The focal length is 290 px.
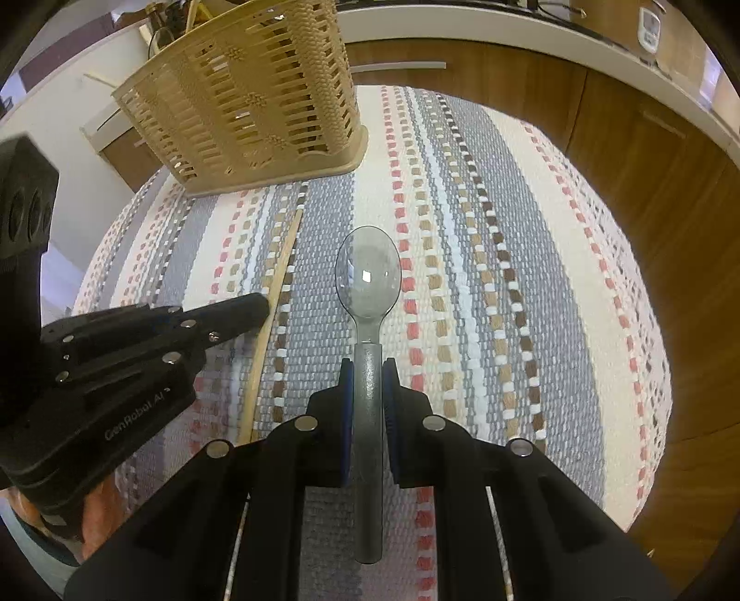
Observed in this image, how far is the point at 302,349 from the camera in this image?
144mm

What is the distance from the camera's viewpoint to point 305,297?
0.516 ft

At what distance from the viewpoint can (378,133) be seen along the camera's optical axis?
0.715 ft

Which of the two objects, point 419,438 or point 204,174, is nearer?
point 419,438

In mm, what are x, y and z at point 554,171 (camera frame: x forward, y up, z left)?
(169, 100, -143)

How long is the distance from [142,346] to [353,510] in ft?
0.373

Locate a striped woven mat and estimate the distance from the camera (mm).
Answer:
(531, 277), 139 mm

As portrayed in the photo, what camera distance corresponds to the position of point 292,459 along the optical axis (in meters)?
0.065

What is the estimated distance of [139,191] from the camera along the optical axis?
0.288 m

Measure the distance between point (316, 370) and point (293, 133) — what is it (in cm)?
15.7

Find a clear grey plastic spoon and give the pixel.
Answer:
(367, 277)

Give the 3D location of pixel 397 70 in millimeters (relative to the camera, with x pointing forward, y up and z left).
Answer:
(304, 325, -41)

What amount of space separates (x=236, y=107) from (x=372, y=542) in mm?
249

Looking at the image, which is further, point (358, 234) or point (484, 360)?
point (358, 234)

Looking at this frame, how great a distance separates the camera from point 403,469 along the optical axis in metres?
0.067

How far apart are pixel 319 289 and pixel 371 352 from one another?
5.3 centimetres

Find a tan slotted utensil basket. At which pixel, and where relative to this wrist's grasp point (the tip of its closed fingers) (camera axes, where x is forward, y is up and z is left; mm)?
[259, 106], offset (16, 164, 73)

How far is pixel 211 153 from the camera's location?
0.181m

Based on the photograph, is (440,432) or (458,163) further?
(458,163)

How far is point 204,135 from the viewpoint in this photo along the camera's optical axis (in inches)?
6.42

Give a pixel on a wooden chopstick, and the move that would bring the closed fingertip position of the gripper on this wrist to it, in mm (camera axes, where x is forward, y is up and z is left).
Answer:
(283, 273), offset (38, 53, 53)
